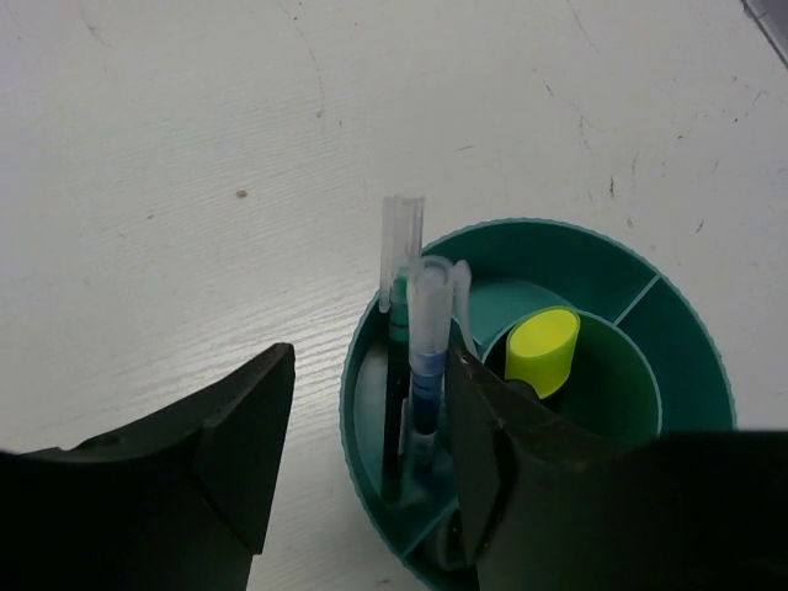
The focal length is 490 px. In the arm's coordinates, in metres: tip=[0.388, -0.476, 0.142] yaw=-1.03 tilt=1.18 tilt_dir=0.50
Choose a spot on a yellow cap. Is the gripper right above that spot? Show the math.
Yellow cap: at (539, 345)
Going straight down, the gripper lands at: (360, 381)
Error right in the picture ≈ 0.055 m
Error up in the picture ≈ 0.003 m
Picture right, in the arm's axes = (cos(yaw), sin(yaw)) = (cos(-1.03), sin(-1.03)) = (0.515, -0.857)
Picture up, in the arm's axes = (-sin(yaw), cos(yaw)) = (0.857, 0.515)
Move = error right * picture right + error up * picture up = 0.055 * (0.515, -0.857) + 0.003 * (0.857, 0.515) = (0.031, -0.046) m
New position = tip + move = (0.388, -0.476) + (0.031, -0.046) = (0.419, -0.522) m
Distance to move = sqrt(0.031^2 + (-0.046)^2) = 0.055 m
Lined up (within 0.02 m)? 0.055 >= 0.02, so no
